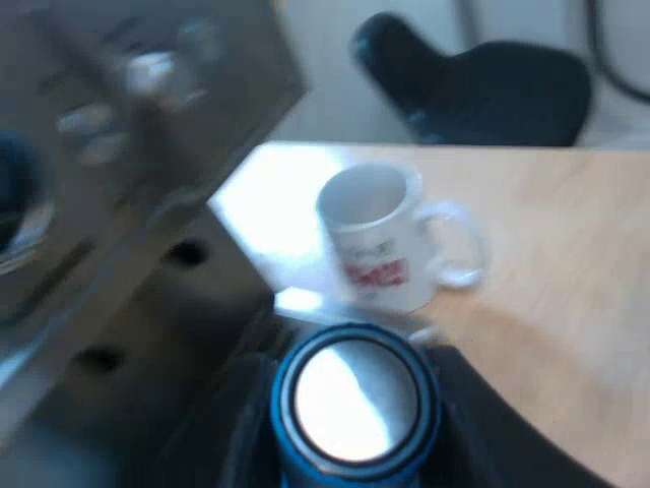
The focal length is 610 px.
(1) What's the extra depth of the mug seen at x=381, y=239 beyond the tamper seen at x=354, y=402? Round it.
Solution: 33 cm.
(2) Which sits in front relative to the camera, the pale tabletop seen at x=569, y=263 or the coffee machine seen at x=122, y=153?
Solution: The coffee machine.
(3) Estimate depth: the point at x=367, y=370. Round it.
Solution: 9 cm.
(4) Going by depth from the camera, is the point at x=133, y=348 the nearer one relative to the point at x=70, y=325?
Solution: No.
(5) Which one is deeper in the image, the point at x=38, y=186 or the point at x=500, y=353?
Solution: The point at x=500, y=353.
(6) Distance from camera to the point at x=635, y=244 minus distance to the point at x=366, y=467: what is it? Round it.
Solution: 37 cm.
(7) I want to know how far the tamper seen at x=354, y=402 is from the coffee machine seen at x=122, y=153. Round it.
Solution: 14 cm.
